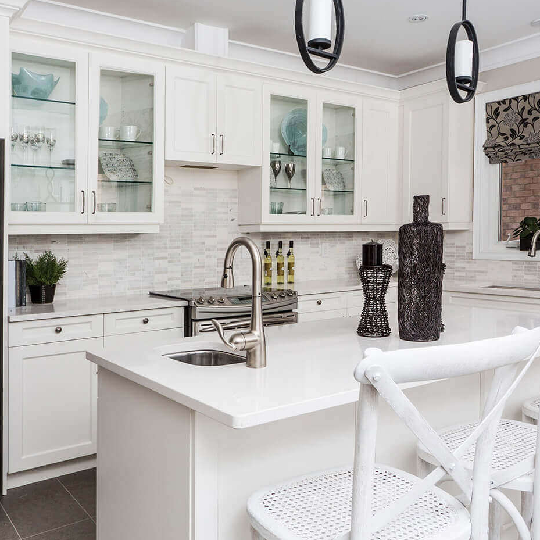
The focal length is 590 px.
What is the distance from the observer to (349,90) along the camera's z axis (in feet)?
14.4

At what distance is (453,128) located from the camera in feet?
14.4

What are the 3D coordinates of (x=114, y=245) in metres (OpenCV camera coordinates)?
(-0.99, -0.16, 3.78)

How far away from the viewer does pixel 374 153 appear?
4568 millimetres

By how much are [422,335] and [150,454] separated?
99cm

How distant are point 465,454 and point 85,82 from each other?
2792 mm

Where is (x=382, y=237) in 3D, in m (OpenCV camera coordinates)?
(0.99, -0.28, 5.09)

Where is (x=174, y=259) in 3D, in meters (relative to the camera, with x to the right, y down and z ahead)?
(-0.65, -0.07, 4.03)

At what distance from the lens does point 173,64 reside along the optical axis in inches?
142

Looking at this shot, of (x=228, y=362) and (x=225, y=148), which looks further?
(x=225, y=148)

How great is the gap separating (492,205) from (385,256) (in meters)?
0.92

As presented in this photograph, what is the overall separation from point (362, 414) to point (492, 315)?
172cm

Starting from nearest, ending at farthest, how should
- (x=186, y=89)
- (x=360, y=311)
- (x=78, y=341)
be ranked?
1. (x=78, y=341)
2. (x=186, y=89)
3. (x=360, y=311)

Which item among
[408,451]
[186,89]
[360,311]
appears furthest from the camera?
[360,311]

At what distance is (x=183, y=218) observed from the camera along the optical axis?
407 centimetres

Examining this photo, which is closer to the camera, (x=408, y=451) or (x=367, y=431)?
(x=367, y=431)

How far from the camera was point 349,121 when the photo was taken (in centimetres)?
445

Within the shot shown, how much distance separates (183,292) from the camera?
12.5 ft

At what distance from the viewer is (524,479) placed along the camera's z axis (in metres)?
1.52

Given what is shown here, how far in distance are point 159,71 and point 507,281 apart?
9.31 ft

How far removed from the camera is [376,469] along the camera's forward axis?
1461mm

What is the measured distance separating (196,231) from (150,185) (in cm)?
66

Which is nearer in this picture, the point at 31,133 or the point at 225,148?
the point at 31,133
